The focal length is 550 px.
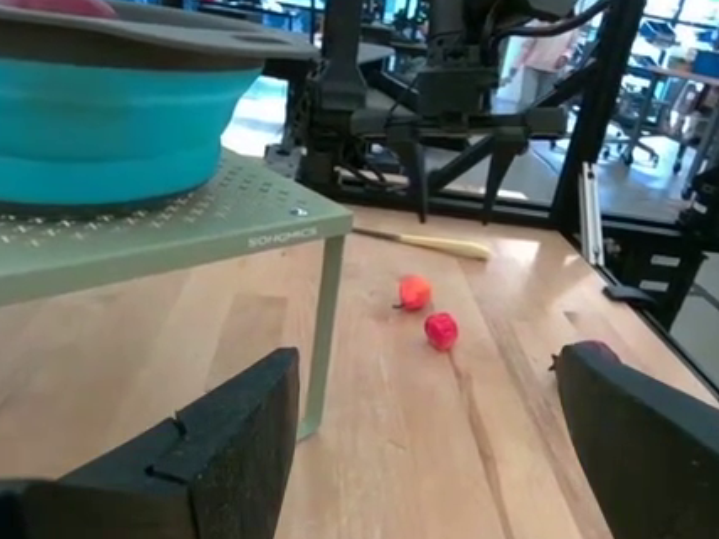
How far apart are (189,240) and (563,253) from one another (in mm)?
598

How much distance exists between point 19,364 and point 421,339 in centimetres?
30.4

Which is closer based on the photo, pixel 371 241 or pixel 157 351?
pixel 157 351

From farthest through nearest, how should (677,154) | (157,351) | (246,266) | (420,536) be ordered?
(677,154) → (246,266) → (157,351) → (420,536)

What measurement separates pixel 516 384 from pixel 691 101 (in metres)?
5.053

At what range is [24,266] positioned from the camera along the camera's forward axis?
7.59 inches

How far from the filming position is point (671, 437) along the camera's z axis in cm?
7.0

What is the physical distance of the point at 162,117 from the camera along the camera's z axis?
0.688 feet

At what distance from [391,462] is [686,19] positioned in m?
5.504

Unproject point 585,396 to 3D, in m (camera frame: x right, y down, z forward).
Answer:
(0.039, 0.022, 0.093)

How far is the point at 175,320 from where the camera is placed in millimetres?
447

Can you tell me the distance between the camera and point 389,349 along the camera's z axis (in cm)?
45.7

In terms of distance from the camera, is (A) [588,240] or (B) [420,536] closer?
(B) [420,536]

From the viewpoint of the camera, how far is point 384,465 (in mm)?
338

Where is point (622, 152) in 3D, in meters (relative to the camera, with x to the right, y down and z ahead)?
(2.352, -1.046, 4.783)

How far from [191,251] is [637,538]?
196mm

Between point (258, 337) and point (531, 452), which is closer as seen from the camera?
point (531, 452)

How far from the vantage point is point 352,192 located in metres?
0.774

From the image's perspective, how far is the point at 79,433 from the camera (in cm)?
32.7

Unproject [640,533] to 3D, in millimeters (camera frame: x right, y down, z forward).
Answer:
(41, 39, 78)

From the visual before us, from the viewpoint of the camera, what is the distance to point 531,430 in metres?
0.386

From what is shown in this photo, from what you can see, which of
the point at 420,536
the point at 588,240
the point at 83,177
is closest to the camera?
the point at 83,177

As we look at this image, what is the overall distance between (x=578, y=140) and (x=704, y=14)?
4.953 metres
